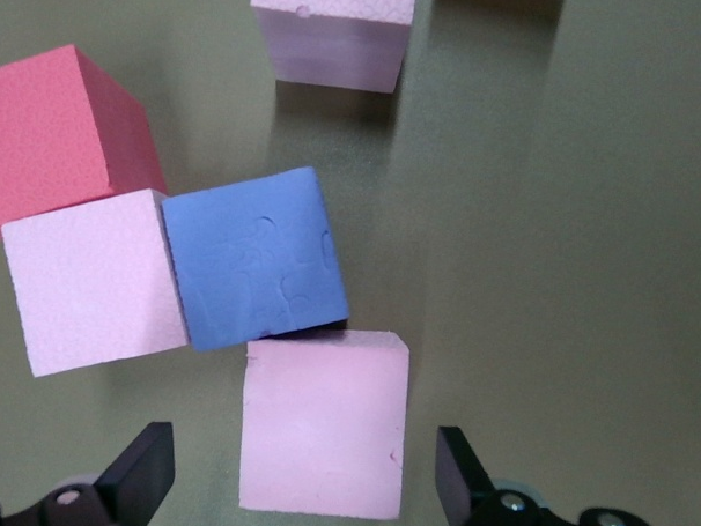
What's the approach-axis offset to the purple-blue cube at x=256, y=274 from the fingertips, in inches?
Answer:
Looks like 0.4 in.
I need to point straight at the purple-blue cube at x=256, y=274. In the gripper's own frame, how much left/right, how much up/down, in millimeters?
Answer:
Move the gripper 19 mm to the left and 64 mm up.
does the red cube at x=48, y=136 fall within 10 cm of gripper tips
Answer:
No
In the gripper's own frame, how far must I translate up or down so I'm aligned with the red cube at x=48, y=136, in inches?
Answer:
For the arm to point straight at the red cube at x=48, y=136, its up/down shift in the gripper frame is 4.6 in up.
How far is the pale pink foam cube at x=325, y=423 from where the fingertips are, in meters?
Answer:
Looks like 0.012 m.
